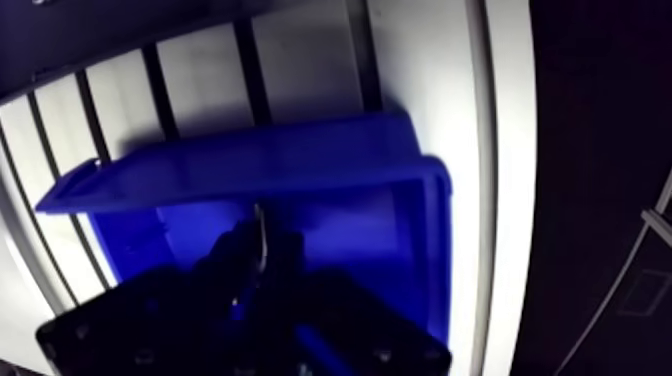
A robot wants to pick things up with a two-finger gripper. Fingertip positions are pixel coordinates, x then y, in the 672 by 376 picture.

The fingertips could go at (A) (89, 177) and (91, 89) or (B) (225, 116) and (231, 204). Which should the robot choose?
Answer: B

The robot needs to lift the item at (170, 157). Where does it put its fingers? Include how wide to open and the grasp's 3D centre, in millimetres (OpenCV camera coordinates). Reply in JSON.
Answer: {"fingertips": [[222, 204], [232, 116]], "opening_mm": 34, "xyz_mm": [-37, -12, 132]}

